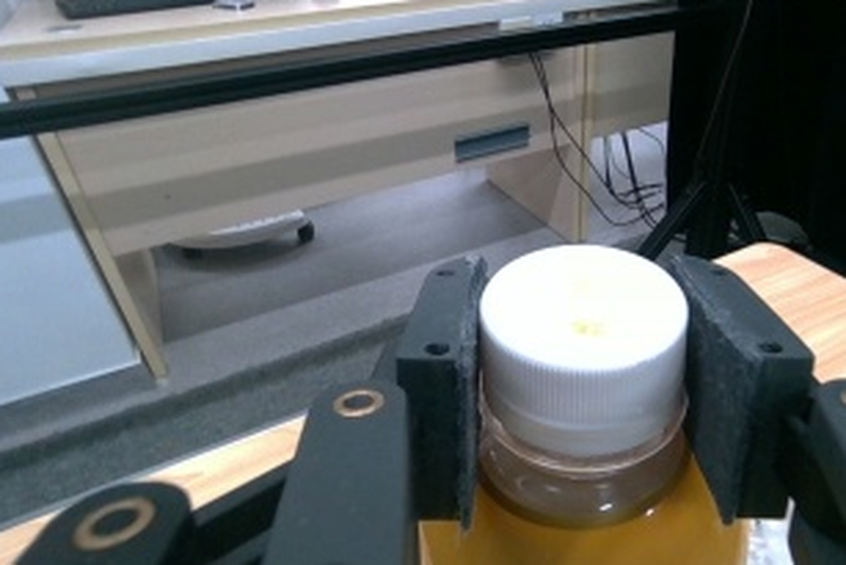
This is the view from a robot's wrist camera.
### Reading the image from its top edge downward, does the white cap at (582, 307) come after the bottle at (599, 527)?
No

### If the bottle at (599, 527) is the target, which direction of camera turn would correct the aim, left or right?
Right

